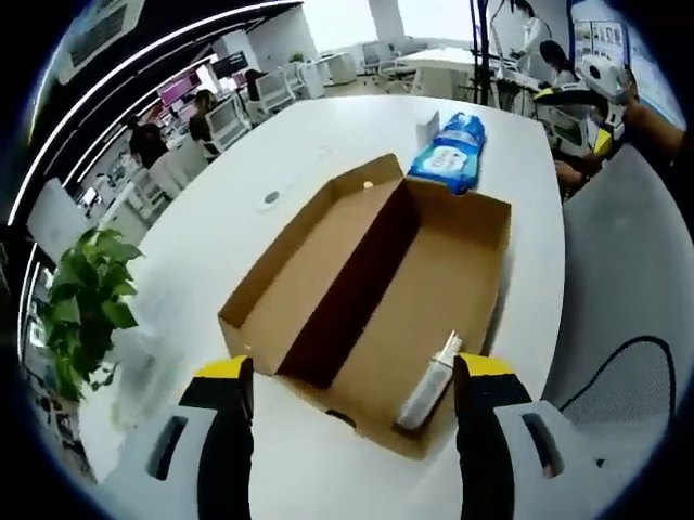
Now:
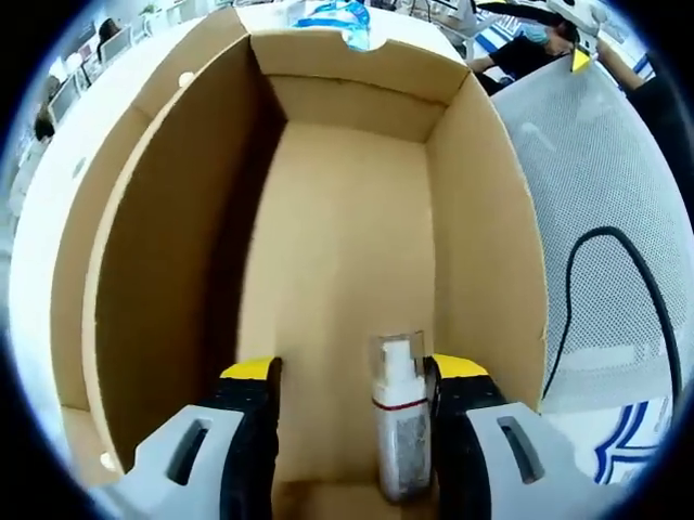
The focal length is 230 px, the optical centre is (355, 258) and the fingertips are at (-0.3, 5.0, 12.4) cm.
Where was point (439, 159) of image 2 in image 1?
[496, 262]
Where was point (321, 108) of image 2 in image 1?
[440, 218]
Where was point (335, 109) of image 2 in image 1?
[447, 221]
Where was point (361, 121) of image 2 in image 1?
[460, 230]
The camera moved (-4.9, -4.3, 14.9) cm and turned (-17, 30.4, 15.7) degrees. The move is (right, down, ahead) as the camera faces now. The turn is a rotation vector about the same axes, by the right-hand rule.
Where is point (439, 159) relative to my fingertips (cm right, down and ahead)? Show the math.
Same point in image 1: (496, 262)
Lens distortion: too large to triangulate
Depth ≈ 15.8 cm
Right of the camera ≈ 6.6 cm
Down from the camera ≈ -7.6 cm
From the fingertips = (right, down, depth) - fingertips = (6.6, -7.6, 15.8) - (-0.3, 5.0, 12.4) = (6.9, -12.6, 3.4) cm
Between the fingers? no
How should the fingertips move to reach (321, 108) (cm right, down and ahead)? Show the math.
Same point in image 1: (440, 218)
Lens distortion: too large to triangulate
Depth ≈ 15.3 cm
Right of the camera ≈ -2.7 cm
Down from the camera ≈ -11.9 cm
From the fingertips = (right, down, depth) - fingertips = (-2.7, -11.9, 15.3) - (-0.3, 5.0, 12.4) = (-2.4, -16.9, 2.9) cm
Between the fingers? no
